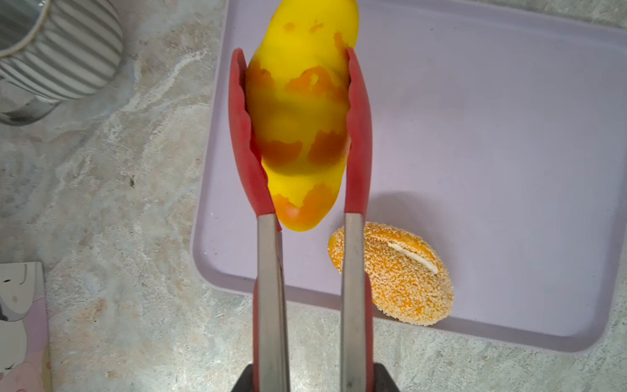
What distance separates the spot at pixel (162, 313) from the lilac flat tray near (493, 122)? Roughly is fine. Use a full sentence.
=> As the crow flies, the spot at pixel (162, 313) to the lilac flat tray near (493, 122) is 348 millimetres.
depth of the sesame-speckled oval bun near (396, 280)
Roughly is fine. Use a full sentence.
=> The sesame-speckled oval bun near (396, 280) lies at roughly 206 millimetres from the camera.
Is the lilac flat tray near (493, 122) nearer to the camera than the glossy yellow loaf near (300, 91), or the other way round? Use a full sentence.
=> From the camera's viewpoint, the closer of the glossy yellow loaf near (300, 91) and the lilac flat tray near (493, 122) is the glossy yellow loaf.
Could you work out the distance between the sesame-speckled oval bun near (396, 280) and the glossy yellow loaf near (300, 91)? Roughly is fine. Use a full sentence.
=> The vector from the sesame-speckled oval bun near (396, 280) to the glossy yellow loaf near (300, 91) has a length of 148 millimetres.
